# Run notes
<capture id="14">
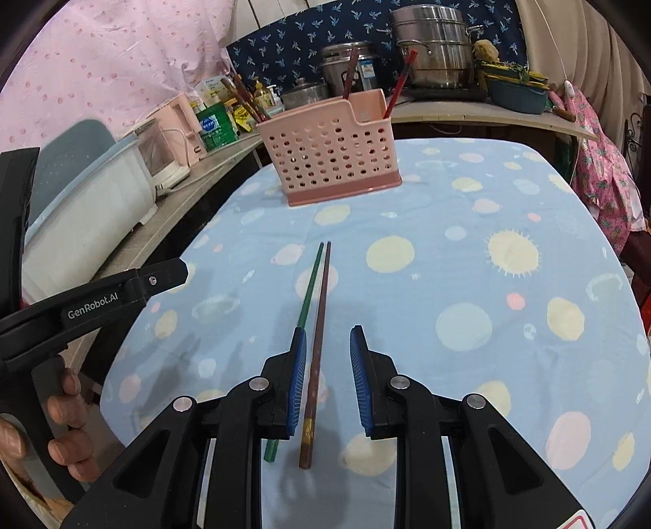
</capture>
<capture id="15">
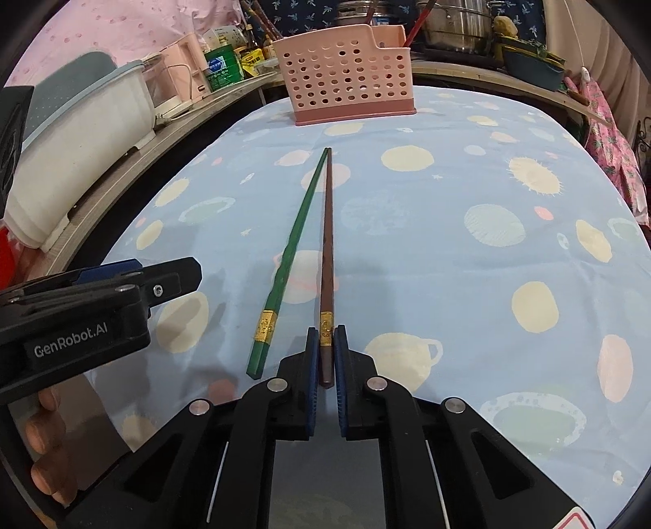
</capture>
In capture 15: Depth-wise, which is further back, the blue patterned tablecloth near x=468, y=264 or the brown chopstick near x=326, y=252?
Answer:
brown chopstick
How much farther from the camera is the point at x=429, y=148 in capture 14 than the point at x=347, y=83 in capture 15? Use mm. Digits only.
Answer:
157
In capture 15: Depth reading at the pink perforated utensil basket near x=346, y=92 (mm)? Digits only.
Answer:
285
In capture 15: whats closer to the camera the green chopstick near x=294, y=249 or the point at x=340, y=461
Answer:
point at x=340, y=461
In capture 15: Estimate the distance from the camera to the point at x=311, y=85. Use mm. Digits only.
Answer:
288
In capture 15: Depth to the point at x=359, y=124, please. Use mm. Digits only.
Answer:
292
